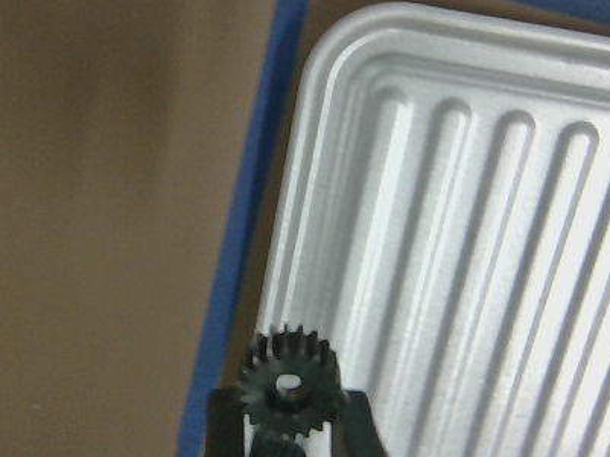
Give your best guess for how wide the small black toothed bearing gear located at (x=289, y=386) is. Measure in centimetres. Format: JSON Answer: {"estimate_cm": 2.1}
